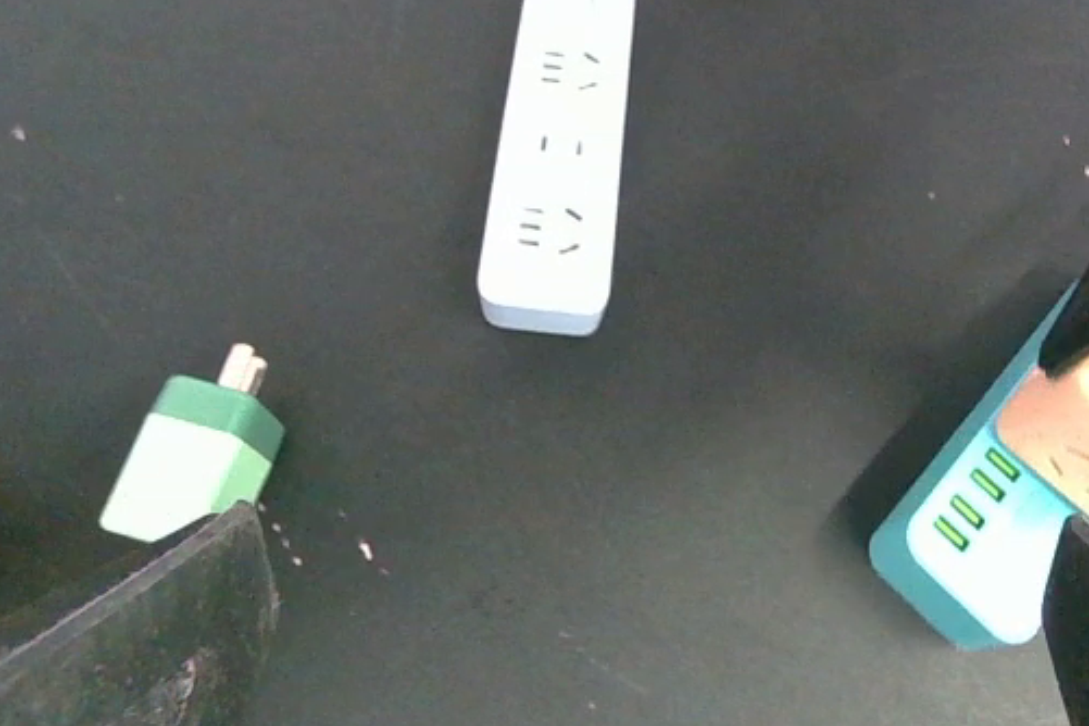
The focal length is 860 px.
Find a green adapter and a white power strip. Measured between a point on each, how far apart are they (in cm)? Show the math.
Green adapter: pixel (194, 455), depth ~ 23.4 cm
White power strip: pixel (557, 129), depth ~ 31.4 cm
Difference across the image ~ 13.8 cm
Depth difference = 31.4 - 23.4 = 8.0 cm
Distance = sqrt(difference across the image**2 + depth difference**2) = sqrt(13.8**2 + 8.0**2) = 16.0 cm
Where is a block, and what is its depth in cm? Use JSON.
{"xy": [981, 520], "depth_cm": 27.1}
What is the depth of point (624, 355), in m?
0.31
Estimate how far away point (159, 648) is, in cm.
7.6
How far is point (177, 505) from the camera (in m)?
0.23
